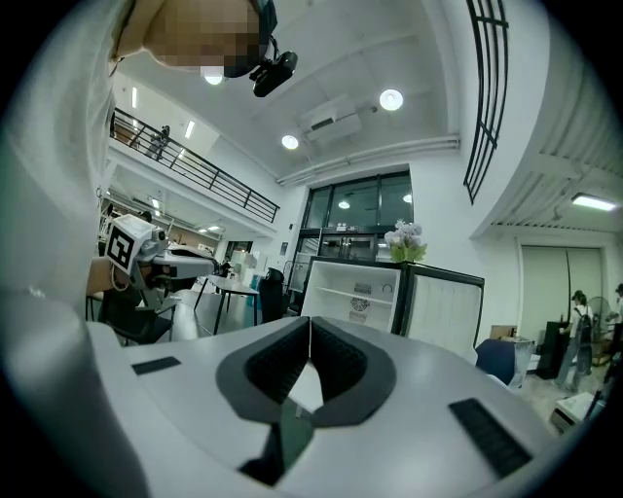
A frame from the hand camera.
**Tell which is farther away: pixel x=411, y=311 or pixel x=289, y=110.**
pixel x=289, y=110

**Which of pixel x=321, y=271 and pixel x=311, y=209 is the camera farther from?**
pixel x=311, y=209

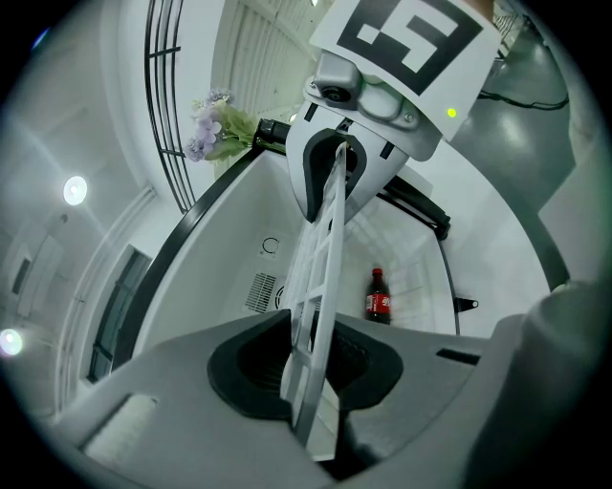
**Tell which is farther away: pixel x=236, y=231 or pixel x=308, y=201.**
pixel x=236, y=231

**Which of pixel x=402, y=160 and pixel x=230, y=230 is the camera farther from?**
pixel x=230, y=230

